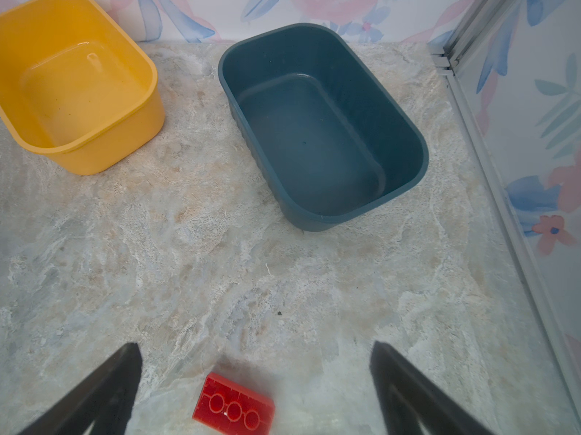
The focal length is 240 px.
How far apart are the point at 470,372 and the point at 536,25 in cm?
41.7

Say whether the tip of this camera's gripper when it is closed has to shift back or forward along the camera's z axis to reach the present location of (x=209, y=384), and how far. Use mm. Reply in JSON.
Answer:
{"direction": "forward", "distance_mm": 114}

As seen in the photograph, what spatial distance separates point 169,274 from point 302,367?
0.534ft

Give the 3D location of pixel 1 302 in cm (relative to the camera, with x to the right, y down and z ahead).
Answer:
(-30.0, 8.3, 21.4)

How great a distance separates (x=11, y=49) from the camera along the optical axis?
0.285 m

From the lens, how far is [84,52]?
1.109ft

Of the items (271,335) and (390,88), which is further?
(390,88)

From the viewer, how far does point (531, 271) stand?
0.330m

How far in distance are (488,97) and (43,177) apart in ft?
2.121

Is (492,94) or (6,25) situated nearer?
(6,25)

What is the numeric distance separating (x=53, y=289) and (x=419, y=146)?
0.408 metres

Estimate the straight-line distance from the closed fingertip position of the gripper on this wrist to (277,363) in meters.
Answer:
0.167

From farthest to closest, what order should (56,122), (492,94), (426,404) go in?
(492,94) > (56,122) > (426,404)

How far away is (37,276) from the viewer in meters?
0.227

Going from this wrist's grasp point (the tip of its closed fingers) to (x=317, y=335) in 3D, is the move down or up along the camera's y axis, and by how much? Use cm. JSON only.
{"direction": "down", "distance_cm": 6.2}

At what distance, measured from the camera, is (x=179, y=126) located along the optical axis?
31.8 centimetres

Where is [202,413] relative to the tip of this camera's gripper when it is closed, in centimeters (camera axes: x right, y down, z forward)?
(-6.1, 10.6, 10.5)

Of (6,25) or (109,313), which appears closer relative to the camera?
(109,313)

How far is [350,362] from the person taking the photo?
25.0 centimetres

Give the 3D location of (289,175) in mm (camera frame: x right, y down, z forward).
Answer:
(-4, -50, 312)

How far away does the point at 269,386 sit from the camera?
0.758ft

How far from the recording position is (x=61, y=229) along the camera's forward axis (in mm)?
247

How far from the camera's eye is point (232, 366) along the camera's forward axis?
0.231 meters

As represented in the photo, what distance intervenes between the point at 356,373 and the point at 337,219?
142mm

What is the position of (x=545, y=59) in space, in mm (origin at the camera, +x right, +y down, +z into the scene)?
(319, -189, 360)

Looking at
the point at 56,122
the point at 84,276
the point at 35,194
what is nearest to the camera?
the point at 84,276

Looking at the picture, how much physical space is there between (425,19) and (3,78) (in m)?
0.631
